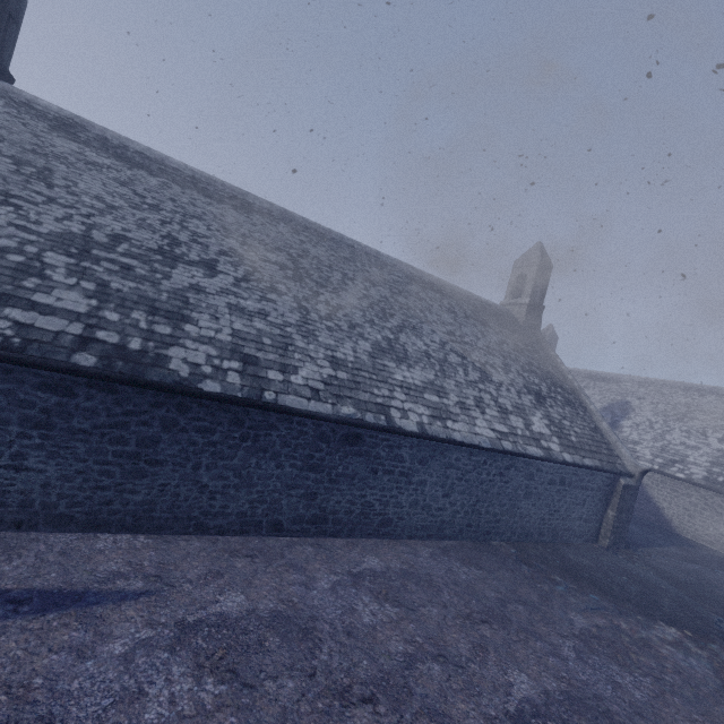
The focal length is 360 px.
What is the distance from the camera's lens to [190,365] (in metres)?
7.08

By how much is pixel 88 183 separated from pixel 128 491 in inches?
311

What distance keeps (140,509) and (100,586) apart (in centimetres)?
157

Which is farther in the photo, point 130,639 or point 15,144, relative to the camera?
point 15,144

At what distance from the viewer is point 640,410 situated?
82.4 ft

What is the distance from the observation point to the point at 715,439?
20.8 meters

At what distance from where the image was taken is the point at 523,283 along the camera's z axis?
20.3m

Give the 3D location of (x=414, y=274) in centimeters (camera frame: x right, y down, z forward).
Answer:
(234, -391, 1612)

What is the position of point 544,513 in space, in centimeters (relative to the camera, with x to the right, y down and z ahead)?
(614, 507, 1216)

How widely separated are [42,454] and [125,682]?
12.8ft

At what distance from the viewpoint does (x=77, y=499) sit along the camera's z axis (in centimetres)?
630

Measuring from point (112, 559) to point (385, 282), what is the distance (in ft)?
37.5

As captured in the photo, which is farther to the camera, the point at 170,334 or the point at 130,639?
the point at 170,334

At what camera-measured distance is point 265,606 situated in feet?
19.0

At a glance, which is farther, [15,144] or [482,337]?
[482,337]

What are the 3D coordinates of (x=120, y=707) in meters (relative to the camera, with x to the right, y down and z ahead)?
(-2.53, 3.62, 3.79)

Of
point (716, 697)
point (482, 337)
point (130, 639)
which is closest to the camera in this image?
point (130, 639)

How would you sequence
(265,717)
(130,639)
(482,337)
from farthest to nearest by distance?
(482,337) > (130,639) > (265,717)

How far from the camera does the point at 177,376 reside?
22.2 feet

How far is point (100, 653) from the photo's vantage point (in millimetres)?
4312

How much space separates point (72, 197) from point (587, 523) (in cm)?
1874

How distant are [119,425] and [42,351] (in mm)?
1671

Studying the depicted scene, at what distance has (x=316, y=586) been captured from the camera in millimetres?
6652
